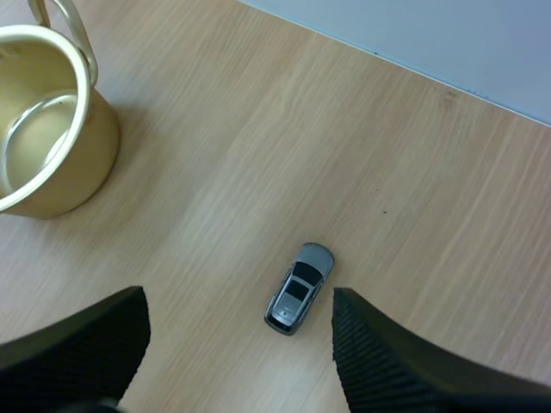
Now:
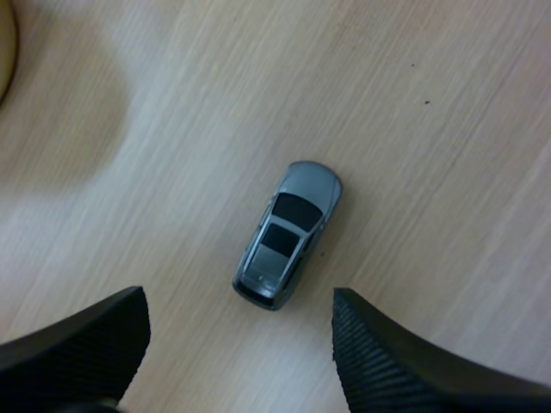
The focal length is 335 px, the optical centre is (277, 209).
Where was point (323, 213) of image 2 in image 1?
[322, 275]
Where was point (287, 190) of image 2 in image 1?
[301, 260]
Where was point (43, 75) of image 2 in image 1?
[134, 169]
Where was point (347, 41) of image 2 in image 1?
[339, 171]
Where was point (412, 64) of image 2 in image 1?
[376, 189]
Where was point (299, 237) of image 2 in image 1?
[308, 289]
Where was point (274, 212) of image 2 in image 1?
[293, 273]
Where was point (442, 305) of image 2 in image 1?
hidden
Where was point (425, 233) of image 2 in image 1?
[382, 290]
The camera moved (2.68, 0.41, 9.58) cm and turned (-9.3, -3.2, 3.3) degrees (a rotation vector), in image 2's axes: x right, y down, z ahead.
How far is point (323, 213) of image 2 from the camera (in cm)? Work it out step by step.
Same point in image 1: (322, 275)
Lens distortion: small
Without the rotation = (322, 275) rotated by (9.3, 3.2, -3.3) degrees = (342, 217)
Shift in x = 342 - 323 = 19 px
Pixels from centre = 342 - 277 = 65 px
Depth = (focal length · move right - pixels from centre · move ahead) / shift = (335 · 2.68 - 65 · 9.58) / 19 = (897.8 - 622.7) / 19 = 275.1 / 19 = 14.5 cm
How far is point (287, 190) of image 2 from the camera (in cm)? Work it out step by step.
Same point in image 1: (301, 260)
Lens distortion: small
Without the rotation = (301, 260) rotated by (9.3, 3.2, -3.3) degrees = (321, 203)
Shift in x = 321 - 287 = 34 px
Pixels from centre = 321 - 277 = 44 px
Depth = (focal length · move right - pixels from centre · move ahead) / shift = (335 · 2.68 - 44 · 9.58) / 34 = (897.8 - 421.52) / 34 = 476.28 / 34 = 14.0 cm
